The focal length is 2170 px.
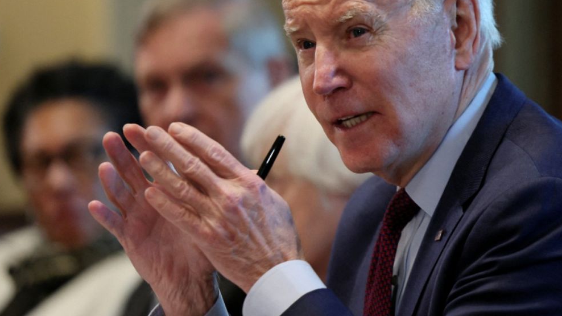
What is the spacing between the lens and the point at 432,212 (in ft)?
10.8

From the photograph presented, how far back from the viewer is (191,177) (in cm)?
301

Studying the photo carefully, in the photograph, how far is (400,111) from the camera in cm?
313

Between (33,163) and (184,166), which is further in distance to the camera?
(33,163)

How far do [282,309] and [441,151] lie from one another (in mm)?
450

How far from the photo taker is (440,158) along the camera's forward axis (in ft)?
10.7

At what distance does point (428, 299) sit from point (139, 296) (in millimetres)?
2692

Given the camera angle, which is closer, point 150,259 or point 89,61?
point 150,259

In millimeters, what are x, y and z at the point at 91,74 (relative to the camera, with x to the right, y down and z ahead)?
(-640, -280, 7323)

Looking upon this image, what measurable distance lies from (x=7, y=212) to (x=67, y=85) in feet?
12.6

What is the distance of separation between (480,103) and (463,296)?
1.61 feet

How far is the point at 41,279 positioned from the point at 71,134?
55cm

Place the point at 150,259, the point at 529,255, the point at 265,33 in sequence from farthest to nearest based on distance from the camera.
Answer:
the point at 265,33, the point at 150,259, the point at 529,255

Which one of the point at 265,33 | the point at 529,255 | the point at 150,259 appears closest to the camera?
the point at 529,255

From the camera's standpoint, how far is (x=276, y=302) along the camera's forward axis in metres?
2.98

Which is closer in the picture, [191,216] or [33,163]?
[191,216]

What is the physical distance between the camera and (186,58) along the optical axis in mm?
6382

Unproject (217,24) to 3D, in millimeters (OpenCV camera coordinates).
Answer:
(-188, -395, 6441)

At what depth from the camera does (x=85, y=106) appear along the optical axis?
7.10 m

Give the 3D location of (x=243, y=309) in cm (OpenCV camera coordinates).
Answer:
(-5, 21, 304)

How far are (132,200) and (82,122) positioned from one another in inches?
142

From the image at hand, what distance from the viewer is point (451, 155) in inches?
129

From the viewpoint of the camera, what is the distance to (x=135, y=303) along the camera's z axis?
5.71 metres
